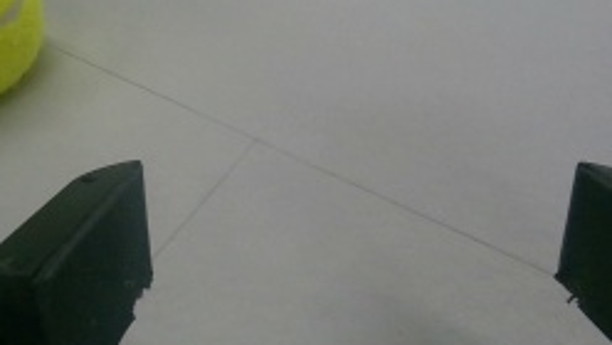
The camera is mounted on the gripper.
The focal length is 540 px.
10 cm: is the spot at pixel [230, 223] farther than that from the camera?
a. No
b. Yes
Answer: b
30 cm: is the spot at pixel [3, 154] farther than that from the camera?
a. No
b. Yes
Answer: a
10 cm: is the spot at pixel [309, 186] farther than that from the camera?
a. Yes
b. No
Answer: a
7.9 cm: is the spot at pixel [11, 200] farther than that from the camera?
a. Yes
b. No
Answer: a
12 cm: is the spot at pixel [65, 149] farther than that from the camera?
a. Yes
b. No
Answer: a
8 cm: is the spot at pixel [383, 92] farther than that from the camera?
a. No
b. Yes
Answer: b
